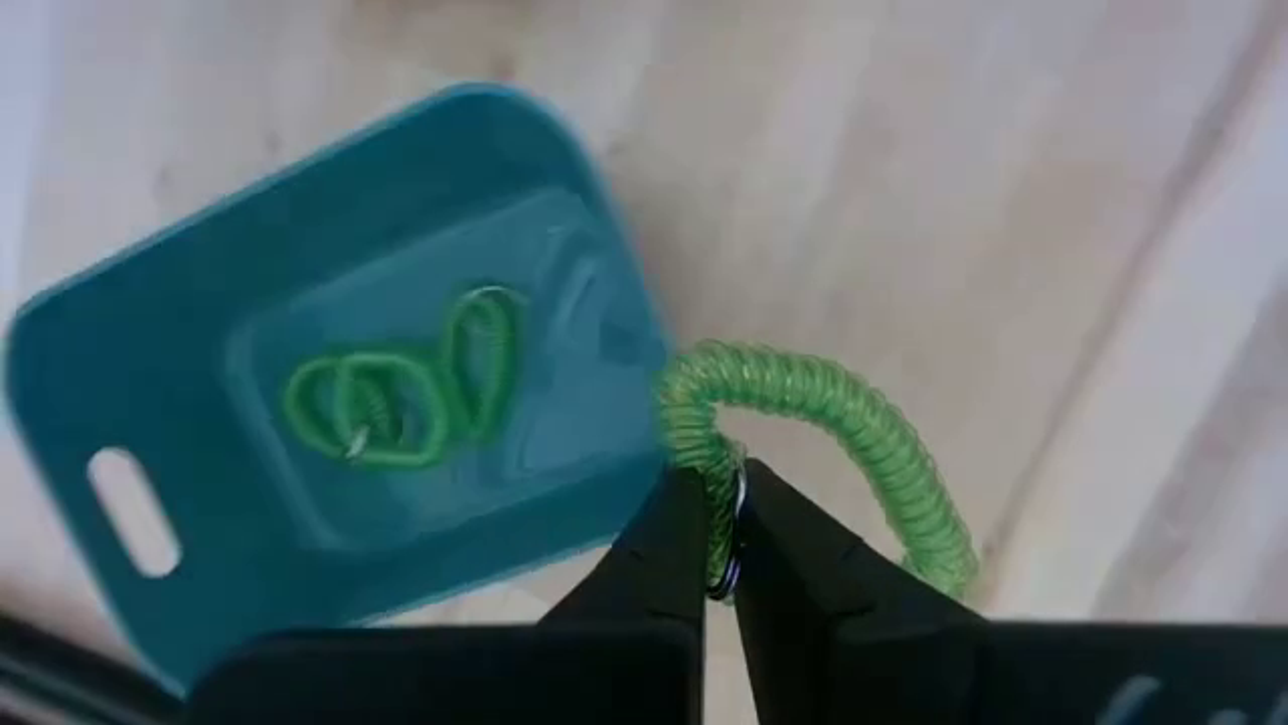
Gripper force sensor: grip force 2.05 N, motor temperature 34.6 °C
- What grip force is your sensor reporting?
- 2.05 N
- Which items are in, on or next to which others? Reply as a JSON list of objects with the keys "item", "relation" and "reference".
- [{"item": "green coils", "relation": "in", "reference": "teal bin"}, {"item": "teal bin", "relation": "on", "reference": "wooden surface"}, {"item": "gripper", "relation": "next to", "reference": "teal bin"}]
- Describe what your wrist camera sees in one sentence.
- A black gripper holds a green coiled cord above a pale wooden surface, beside a teal bin with more green coiled cord inside.
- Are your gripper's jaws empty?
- No, they're holding something.
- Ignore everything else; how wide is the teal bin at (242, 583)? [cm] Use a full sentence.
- The teal bin at (242, 583) has a width of 21.0cm.
